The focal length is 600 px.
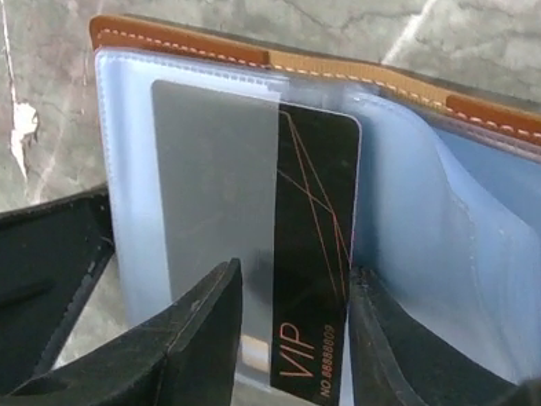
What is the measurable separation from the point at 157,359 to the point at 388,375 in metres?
0.032

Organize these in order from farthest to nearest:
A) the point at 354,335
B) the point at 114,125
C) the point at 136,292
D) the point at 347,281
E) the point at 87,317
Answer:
1. the point at 87,317
2. the point at 136,292
3. the point at 114,125
4. the point at 347,281
5. the point at 354,335

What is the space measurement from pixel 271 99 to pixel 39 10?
93 mm

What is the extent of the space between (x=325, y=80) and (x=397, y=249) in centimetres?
4.2

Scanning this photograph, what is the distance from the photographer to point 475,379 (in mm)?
76

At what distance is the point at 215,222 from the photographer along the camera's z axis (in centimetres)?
15.9

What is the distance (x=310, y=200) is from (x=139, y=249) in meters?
0.064

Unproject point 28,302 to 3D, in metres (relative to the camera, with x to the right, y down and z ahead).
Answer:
(-0.067, 0.028, 0.172)

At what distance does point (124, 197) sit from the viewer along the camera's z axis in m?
0.174

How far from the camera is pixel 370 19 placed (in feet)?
0.413

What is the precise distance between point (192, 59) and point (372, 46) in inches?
1.76

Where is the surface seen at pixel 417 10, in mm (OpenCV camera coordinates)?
(30, -39, 119)

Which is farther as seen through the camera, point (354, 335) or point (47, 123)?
point (47, 123)

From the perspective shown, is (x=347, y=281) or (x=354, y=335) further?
(x=347, y=281)

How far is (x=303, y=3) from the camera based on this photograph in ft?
0.438

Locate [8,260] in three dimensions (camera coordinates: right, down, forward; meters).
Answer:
(-0.073, 0.016, 0.173)

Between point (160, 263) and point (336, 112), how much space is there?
77 mm

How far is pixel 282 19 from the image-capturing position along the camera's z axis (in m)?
0.138

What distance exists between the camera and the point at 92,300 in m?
0.237

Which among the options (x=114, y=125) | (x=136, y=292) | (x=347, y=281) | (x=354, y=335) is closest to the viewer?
(x=354, y=335)

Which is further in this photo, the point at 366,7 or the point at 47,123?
the point at 47,123

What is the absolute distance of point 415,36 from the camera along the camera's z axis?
12.2 centimetres

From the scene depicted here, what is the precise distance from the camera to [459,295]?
0.131 metres
